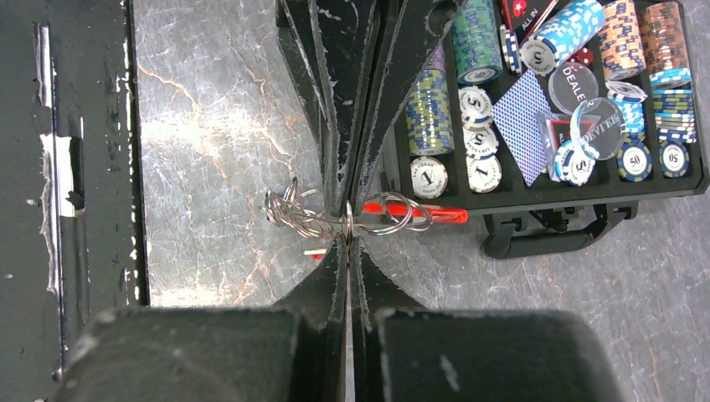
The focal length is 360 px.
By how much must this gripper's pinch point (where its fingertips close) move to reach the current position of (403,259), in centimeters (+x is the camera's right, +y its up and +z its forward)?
(5.2, -4.0, 21.1)

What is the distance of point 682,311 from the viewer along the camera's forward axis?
1.367 ft

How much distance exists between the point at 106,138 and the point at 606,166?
1.512 feet

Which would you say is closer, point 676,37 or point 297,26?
point 297,26

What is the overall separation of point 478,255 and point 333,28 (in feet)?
1.08

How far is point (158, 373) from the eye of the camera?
3.1 centimetres

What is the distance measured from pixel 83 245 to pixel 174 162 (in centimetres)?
10.4

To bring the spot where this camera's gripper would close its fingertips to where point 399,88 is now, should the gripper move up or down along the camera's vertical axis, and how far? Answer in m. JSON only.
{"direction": "up", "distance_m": 0.051}

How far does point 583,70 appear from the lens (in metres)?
0.34

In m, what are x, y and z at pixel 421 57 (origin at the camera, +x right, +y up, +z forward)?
(0.019, 0.041, 0.102)

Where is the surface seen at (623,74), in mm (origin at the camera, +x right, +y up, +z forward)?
(267, 126, 354)

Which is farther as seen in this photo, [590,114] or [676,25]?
[676,25]

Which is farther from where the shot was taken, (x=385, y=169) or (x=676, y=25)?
(x=676, y=25)

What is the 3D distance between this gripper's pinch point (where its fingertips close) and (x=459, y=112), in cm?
21.6

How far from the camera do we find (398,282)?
0.36 meters

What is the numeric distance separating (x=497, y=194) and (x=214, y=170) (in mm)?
257

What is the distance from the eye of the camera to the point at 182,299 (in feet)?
1.06

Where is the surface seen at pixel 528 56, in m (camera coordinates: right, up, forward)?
(0.163, 0.135, 0.334)

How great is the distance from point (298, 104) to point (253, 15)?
3.77 inches

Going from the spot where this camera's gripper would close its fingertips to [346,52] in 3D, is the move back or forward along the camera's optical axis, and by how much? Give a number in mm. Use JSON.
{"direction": "back", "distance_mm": 52}

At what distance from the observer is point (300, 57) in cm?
14.3

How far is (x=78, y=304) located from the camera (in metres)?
0.31

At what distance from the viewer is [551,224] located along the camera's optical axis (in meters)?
0.34

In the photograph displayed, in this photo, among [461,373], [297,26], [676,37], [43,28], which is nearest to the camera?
[461,373]

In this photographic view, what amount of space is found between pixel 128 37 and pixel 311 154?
0.20 m

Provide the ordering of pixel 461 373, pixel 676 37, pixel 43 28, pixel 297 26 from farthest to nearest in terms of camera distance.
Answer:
pixel 676 37 → pixel 43 28 → pixel 297 26 → pixel 461 373

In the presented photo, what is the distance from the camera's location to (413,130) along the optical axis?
305mm
